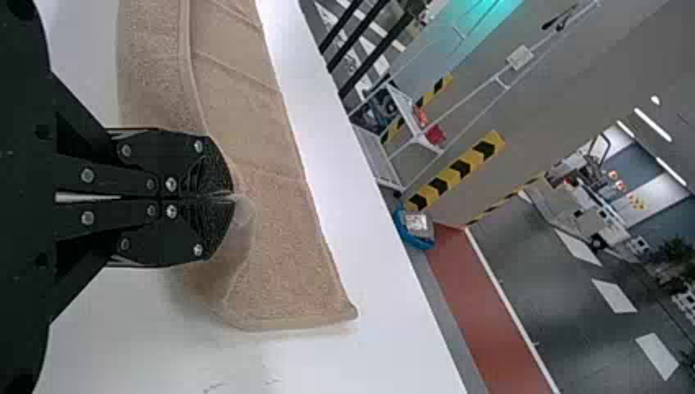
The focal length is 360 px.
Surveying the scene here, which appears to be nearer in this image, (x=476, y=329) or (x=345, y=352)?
(x=345, y=352)

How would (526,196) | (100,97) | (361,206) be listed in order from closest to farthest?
(100,97) → (361,206) → (526,196)

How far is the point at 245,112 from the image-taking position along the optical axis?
0.450 m

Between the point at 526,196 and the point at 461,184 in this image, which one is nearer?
the point at 461,184

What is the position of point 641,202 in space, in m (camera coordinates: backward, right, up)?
(-10.631, 8.715, -0.218)

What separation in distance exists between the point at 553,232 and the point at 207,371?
6516 millimetres

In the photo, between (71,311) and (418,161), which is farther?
(418,161)

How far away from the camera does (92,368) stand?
214 millimetres

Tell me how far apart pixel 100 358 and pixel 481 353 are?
2264 millimetres

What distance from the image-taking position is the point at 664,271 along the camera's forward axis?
11.054m

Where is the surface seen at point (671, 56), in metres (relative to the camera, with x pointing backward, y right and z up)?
(-1.988, 1.790, 0.780)

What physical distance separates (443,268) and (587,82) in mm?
1403

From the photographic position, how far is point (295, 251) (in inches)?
15.12

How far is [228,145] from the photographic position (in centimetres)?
40.0

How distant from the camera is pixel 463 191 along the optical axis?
2.519 metres

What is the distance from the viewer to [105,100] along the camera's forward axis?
346 millimetres

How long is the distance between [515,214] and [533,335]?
7.951 ft

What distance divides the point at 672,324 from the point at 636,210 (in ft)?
12.564

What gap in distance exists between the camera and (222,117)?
16.36 inches

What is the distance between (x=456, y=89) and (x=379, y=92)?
2.572 feet

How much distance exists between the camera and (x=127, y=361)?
0.749 feet

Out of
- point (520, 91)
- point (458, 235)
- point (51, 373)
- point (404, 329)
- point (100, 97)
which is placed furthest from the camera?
point (458, 235)

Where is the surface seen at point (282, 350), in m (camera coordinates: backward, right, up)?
(-0.309, -0.061, -0.135)
